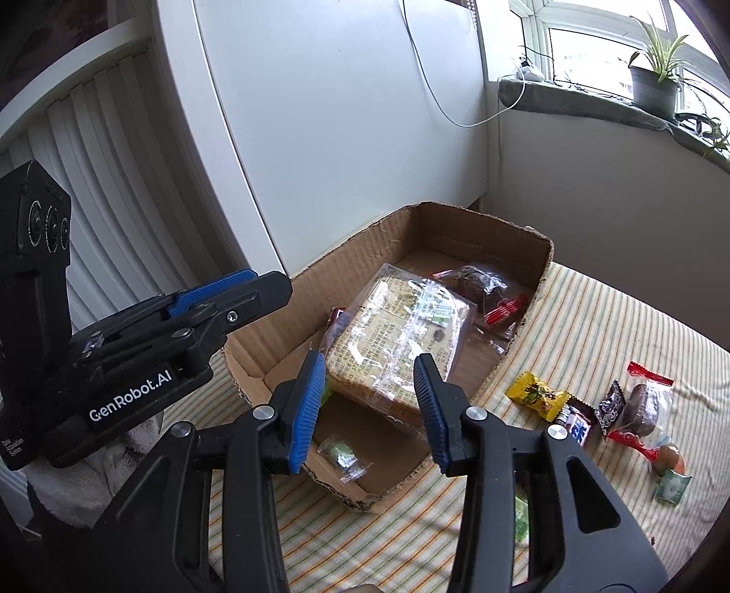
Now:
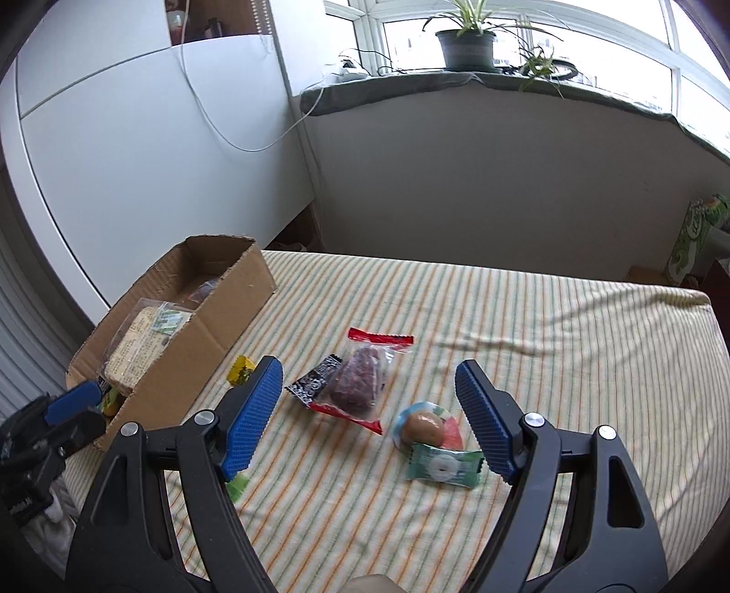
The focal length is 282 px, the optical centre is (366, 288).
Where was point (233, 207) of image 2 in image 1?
[428, 179]
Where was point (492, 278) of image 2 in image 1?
[694, 339]
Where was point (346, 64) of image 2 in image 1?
[525, 62]
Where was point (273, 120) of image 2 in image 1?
[471, 100]
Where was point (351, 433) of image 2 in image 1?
[624, 460]
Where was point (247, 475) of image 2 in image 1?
hidden
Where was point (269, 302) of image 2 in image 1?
[536, 310]
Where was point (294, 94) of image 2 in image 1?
[491, 79]
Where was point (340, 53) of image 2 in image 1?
[519, 50]
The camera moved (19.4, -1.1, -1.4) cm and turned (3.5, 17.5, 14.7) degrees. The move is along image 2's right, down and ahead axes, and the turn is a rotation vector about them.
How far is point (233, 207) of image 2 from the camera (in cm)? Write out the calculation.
In image 1: (428, 179)
Lens distortion: too large to triangulate
Estimated depth ≈ 53.6 cm
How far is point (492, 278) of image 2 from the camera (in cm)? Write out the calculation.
In image 1: (694, 339)
Lens distortion: too large to triangulate
Estimated depth ≈ 25.9 cm
